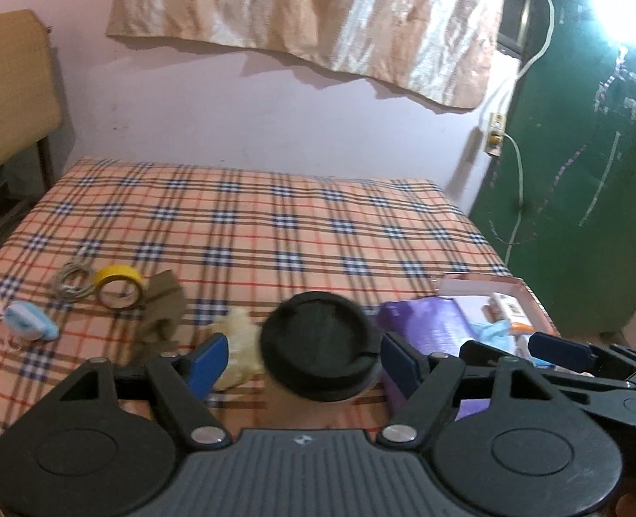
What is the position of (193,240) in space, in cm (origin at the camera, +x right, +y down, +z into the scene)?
(-17.6, -2.6, 44.0)

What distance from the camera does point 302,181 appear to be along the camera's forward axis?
0.642 m

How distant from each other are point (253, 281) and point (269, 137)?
766 millimetres

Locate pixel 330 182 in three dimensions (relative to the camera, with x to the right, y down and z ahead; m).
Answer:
(0.027, -0.157, 0.661)

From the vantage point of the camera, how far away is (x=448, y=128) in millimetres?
1067

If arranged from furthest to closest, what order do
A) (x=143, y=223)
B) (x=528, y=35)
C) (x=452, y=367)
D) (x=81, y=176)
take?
1. (x=528, y=35)
2. (x=81, y=176)
3. (x=143, y=223)
4. (x=452, y=367)

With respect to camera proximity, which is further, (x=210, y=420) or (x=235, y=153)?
(x=235, y=153)

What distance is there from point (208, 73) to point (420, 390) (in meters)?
1.067

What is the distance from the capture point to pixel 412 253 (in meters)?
0.527

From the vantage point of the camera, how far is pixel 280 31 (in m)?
0.789

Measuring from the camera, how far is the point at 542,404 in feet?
0.195

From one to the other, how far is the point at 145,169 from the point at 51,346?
1.409 ft

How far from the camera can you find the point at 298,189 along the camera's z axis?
61.2cm

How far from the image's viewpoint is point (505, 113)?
1025 millimetres

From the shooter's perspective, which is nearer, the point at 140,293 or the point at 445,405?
the point at 445,405

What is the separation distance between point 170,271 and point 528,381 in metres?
0.342

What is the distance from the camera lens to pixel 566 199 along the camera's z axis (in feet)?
2.476

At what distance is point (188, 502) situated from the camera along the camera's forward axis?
0.038 meters

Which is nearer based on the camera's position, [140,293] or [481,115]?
[140,293]

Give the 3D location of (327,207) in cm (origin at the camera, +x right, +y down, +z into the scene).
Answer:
(1.7, -9.3, 58.2)

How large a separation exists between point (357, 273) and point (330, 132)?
73.7 cm

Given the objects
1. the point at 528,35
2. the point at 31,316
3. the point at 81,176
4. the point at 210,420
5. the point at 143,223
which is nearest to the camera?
the point at 210,420

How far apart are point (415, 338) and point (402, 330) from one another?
1.5 centimetres
